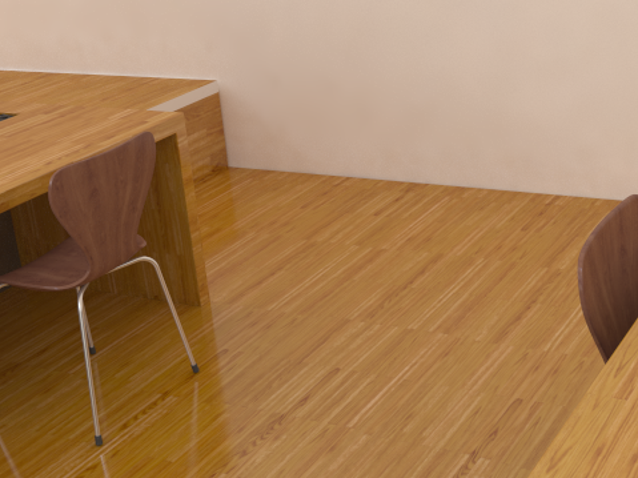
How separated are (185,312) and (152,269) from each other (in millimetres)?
187

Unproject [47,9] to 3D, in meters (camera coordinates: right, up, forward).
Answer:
(-1.19, 1.00, 5.28)

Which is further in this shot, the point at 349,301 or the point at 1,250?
the point at 1,250

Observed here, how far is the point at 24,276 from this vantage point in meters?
3.00

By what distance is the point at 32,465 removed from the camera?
113 inches

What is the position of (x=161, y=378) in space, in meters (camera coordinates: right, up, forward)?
(-0.43, -0.38, 3.23)

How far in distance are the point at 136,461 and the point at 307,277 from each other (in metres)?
1.14

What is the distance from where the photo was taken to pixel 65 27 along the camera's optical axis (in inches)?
207

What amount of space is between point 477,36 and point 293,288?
1242mm

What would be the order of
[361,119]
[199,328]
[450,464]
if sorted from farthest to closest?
[361,119]
[199,328]
[450,464]

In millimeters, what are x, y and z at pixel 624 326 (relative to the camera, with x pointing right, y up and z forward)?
(563, -162, 2149)

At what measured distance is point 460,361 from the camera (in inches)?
124

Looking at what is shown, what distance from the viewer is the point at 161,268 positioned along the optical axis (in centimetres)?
370

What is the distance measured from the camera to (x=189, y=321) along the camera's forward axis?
141 inches

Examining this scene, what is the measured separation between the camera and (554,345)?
3.19 meters

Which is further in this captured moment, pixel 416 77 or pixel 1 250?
pixel 416 77

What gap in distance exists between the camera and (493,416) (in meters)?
2.86

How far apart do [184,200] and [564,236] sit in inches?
50.8

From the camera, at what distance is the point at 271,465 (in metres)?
2.75

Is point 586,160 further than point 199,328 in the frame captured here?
Yes

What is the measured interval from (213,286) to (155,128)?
64 centimetres

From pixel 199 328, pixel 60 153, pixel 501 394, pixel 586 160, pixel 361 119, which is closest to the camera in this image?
pixel 501 394

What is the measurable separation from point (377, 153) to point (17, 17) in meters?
1.84
